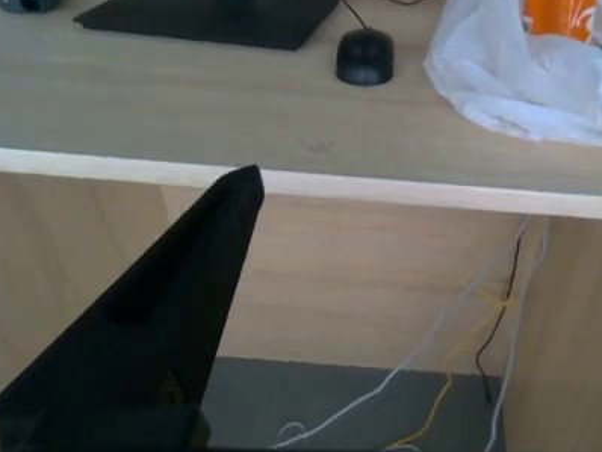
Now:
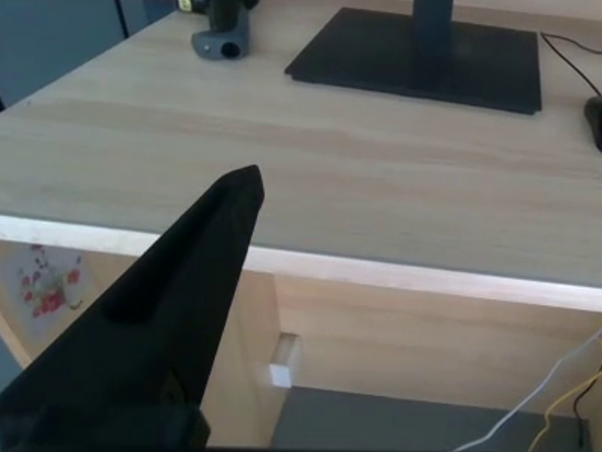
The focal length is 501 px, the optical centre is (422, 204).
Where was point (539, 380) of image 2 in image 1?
[442, 337]
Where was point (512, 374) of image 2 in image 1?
[415, 331]
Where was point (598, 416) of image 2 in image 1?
[498, 369]
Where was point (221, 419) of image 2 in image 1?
hidden
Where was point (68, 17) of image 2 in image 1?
hidden
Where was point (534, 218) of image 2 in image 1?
[231, 123]
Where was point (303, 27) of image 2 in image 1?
out of view
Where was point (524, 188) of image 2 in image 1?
[240, 103]
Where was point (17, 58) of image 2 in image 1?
out of view
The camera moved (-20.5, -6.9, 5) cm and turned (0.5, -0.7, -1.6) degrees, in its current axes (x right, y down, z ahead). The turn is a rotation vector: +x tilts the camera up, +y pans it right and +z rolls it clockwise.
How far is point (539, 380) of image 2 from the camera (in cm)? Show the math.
Same point in image 1: (442, 337)
Lens distortion: small
Without the rotation = (442, 337) rotated by (-0.5, 0.7, 1.6) degrees = (444, 342)
Parallax in x = 444 - 539 = -95 px
Pixels from centre = 444 - 422 = 22 px
Depth = (focal length * move right - pixels from centre * move ahead) / parallax = (501 * (-20.5) - 22 * 5) / (-95) = (-10270.5 - 110) / (-95) = -10380.5 / (-95) = 109.3 cm
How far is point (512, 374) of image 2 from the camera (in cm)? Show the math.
Same point in image 1: (415, 331)
Lens distortion: small
Without the rotation = (415, 331) rotated by (-0.5, 0.7, 1.6) degrees = (417, 335)
Parallax in x = 417 - 512 = -95 px
Pixels from centre = 417 - 422 = -5 px
Depth = (focal length * move right - pixels from centre * move ahead) / parallax = (501 * (-20.5) - (-5) * 5) / (-95) = (-10270.5 - (-25)) / (-95) = -10245.5 / (-95) = 107.8 cm
